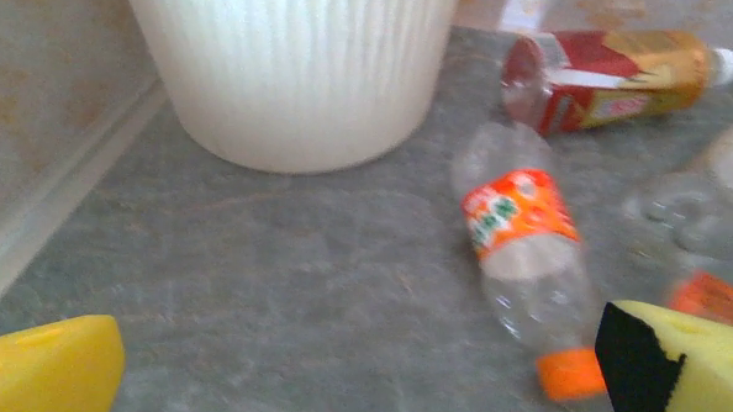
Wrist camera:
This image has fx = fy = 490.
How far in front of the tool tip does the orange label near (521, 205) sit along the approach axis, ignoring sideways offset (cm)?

15.4 cm

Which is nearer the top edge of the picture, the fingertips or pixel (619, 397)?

the fingertips

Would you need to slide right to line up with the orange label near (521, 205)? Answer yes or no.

yes

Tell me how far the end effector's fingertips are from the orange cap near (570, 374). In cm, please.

17.7 cm

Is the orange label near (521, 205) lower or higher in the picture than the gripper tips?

higher

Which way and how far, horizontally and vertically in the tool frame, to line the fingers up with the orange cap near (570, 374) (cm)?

9.8 cm right, 11.9 cm down

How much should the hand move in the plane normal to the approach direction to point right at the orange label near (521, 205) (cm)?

8.8 cm right, 7.0 cm down

